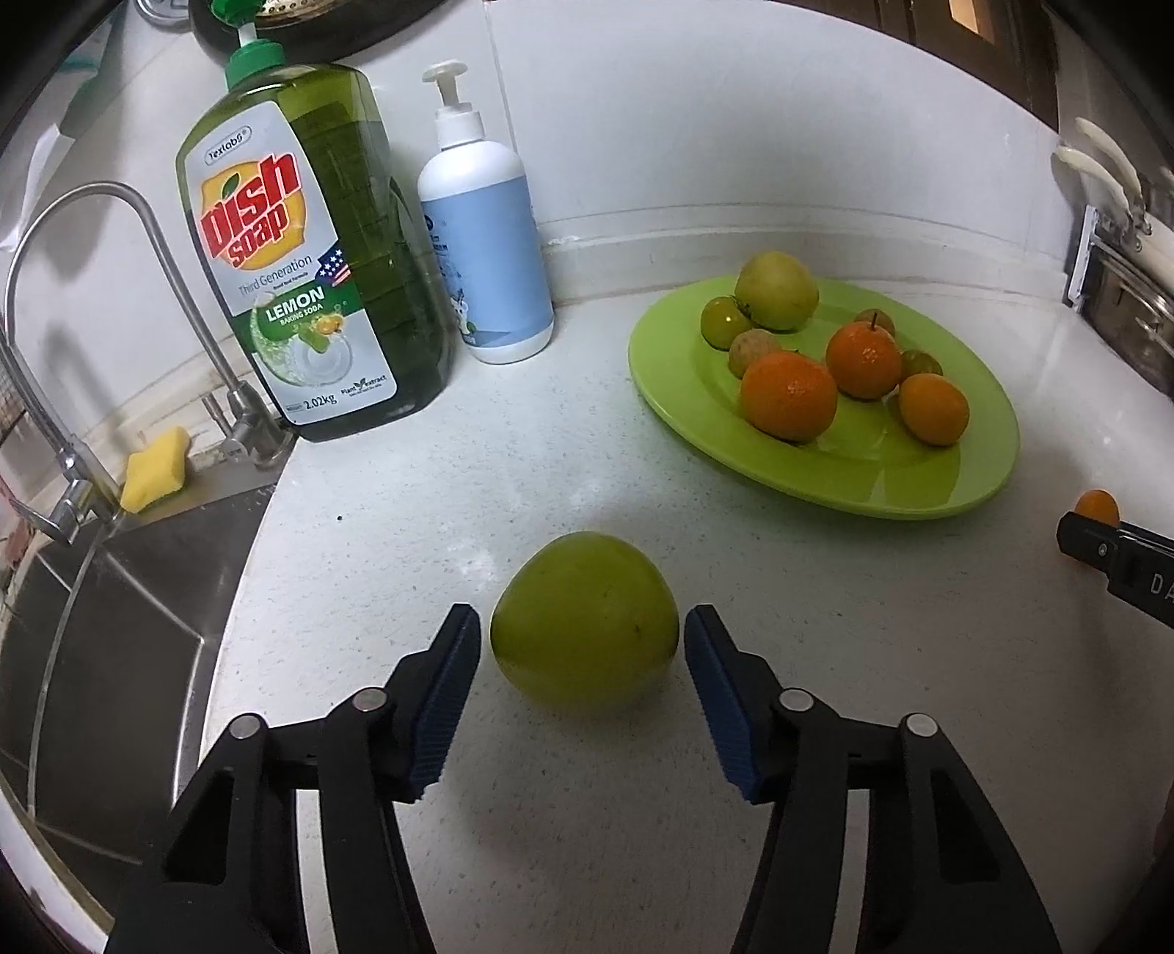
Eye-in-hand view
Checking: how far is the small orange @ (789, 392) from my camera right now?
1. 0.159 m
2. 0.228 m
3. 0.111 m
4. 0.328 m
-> 1
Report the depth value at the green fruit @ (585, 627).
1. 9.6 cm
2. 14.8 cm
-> 1
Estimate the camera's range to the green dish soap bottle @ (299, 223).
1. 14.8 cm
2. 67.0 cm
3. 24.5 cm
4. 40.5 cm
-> 1
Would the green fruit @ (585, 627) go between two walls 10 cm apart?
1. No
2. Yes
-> 2
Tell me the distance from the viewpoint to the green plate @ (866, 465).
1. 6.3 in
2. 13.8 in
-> 1
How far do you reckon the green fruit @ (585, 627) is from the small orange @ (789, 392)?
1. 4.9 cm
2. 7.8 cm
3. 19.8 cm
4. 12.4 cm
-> 4
